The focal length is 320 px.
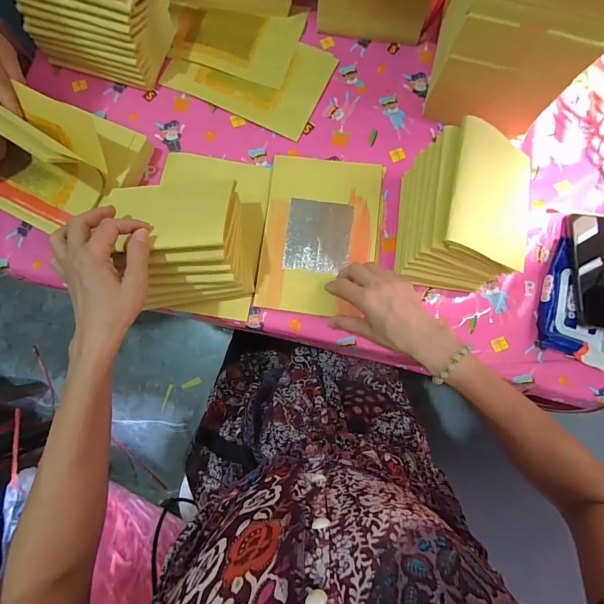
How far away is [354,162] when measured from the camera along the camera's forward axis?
1.604 feet

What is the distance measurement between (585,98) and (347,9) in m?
0.40

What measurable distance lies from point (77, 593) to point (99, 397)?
6.45 inches

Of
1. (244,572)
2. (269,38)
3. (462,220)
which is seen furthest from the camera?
(269,38)

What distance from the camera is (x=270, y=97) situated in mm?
501

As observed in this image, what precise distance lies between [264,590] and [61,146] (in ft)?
1.67

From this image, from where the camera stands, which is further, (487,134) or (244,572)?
(487,134)

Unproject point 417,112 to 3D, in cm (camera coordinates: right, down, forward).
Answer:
(18.1, -29.8, 50.8)

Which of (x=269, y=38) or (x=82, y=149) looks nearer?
(x=82, y=149)

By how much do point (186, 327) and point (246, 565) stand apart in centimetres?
105.6

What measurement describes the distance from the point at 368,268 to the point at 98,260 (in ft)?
0.94

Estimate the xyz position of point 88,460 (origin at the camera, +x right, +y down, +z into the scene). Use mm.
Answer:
(-202, 150, 305)

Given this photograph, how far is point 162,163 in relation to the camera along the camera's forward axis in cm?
47.8

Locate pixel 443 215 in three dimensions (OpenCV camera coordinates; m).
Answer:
(0.162, -0.100, 0.371)

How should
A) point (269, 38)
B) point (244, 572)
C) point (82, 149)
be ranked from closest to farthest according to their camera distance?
point (244, 572)
point (82, 149)
point (269, 38)

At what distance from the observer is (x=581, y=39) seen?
353mm

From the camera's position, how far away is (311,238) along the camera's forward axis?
18.29 inches

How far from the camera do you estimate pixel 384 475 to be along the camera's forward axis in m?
0.30

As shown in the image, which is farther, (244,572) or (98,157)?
(98,157)

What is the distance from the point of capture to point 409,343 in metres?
0.35

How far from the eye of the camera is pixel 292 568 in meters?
0.20

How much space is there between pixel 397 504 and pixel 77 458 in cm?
28.4

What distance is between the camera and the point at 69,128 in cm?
40.1
